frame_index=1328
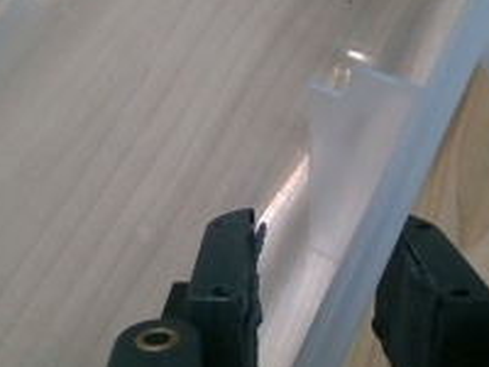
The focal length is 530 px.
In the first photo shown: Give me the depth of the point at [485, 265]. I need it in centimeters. 16.6
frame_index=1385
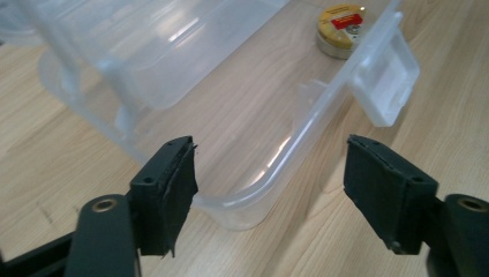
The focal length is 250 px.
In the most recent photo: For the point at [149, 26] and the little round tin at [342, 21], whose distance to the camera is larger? point at [149, 26]
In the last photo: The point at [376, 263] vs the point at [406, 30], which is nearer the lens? point at [376, 263]
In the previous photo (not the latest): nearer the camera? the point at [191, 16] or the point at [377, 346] point at [377, 346]
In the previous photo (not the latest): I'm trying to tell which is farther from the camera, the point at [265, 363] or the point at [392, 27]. point at [392, 27]
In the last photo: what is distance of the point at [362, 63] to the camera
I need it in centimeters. 16.1
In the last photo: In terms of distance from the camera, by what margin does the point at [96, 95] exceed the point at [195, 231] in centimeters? 8.5
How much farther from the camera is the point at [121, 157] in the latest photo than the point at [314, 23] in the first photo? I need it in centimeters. 3.7
